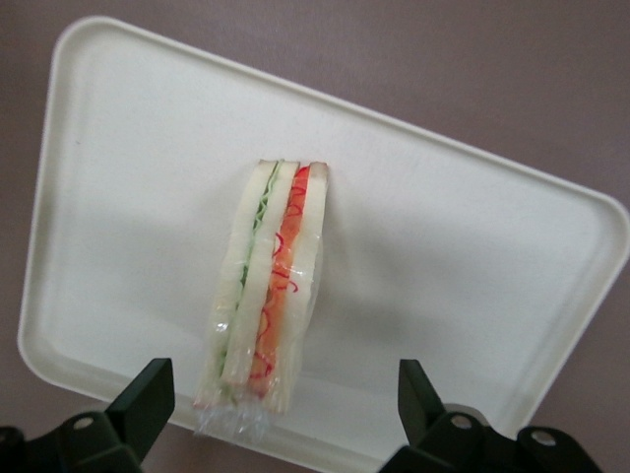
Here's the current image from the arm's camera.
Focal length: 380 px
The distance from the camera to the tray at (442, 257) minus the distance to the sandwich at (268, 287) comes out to 6 cm.
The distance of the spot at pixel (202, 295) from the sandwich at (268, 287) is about 10 cm.
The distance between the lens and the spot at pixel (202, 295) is 28 cm.
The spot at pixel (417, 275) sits 26 cm from the camera.
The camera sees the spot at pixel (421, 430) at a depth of 12 cm.
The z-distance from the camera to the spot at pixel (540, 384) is 28 cm.
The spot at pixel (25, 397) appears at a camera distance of 32 cm.
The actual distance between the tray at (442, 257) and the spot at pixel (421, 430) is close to 16 cm.
